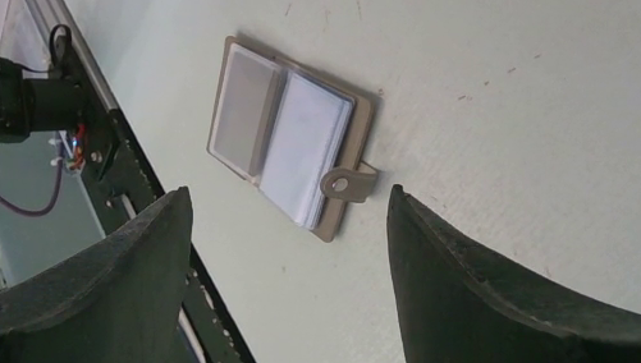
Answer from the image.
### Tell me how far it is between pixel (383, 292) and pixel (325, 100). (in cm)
That's roughly 13.0 cm.

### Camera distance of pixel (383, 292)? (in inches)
About 14.3 in.

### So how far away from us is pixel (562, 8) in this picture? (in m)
It's 0.267 m away.

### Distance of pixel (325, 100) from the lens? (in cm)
About 36.4 cm.

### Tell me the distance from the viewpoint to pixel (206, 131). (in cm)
48.3 cm from the camera.

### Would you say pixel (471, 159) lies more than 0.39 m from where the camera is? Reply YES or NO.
NO

